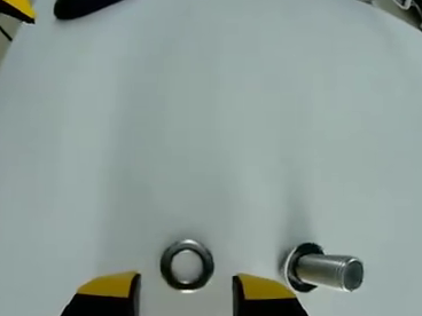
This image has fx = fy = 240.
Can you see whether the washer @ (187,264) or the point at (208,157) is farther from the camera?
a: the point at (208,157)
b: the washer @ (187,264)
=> a
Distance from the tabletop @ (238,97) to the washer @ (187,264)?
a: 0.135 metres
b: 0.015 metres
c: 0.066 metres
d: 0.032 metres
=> a
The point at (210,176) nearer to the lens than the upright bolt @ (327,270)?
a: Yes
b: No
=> b
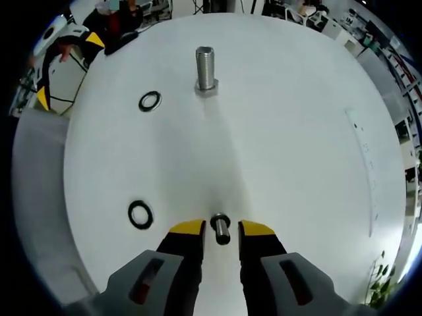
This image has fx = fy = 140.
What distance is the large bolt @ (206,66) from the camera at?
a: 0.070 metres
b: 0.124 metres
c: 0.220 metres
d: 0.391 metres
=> b
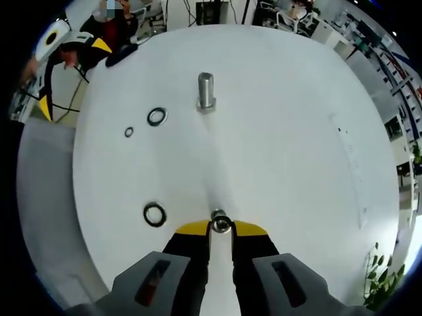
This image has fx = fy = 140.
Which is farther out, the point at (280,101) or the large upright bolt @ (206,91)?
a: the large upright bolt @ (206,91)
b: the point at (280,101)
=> b
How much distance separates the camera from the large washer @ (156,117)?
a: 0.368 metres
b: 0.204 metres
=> b
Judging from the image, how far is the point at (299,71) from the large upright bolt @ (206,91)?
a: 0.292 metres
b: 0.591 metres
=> a
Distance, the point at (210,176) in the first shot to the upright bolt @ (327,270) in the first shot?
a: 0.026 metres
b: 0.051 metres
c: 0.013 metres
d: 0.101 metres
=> d
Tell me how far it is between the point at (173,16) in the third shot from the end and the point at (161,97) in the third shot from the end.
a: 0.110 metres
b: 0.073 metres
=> a
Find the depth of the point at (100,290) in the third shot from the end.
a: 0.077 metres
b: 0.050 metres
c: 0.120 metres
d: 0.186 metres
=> a
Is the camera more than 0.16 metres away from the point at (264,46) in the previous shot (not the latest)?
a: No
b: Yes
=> b
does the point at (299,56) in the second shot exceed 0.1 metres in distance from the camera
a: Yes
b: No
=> a
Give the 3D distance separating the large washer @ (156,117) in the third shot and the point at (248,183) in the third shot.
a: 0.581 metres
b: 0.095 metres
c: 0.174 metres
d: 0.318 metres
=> c
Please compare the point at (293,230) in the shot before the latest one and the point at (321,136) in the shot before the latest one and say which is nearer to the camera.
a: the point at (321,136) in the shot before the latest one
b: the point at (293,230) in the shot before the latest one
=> b
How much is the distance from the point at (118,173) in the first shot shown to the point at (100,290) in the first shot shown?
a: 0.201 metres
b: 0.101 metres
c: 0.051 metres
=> b
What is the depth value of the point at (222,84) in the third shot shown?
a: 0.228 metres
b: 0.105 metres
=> a
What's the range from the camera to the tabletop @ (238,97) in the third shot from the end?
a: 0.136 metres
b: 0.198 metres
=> b
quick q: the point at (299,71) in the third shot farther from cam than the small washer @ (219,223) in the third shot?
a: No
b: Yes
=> b
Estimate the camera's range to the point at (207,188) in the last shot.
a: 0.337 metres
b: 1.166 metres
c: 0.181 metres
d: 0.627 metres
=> c
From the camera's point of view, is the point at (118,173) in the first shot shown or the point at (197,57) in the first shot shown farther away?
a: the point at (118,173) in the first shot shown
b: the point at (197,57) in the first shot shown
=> b
